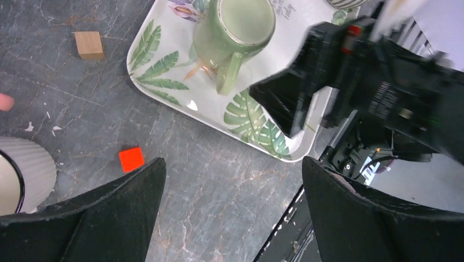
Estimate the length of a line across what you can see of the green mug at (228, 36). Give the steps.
Physical span: about 7.1 cm
Edges: (205, 18), (254, 55)
Span in pixels = sqrt((254 - 205)^2 + (55 - 18)^2) = 61 px
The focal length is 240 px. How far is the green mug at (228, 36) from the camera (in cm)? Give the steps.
Distance from the camera = focal length * physical span / span in pixels = 240 * 7.1 / 61 = 27.9 cm
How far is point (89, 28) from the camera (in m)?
0.289
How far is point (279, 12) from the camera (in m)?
0.387
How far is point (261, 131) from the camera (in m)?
0.375
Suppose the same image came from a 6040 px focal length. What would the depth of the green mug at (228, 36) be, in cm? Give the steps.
Distance from the camera = focal length * physical span / span in pixels = 6040 * 7.1 / 61 = 703.0 cm
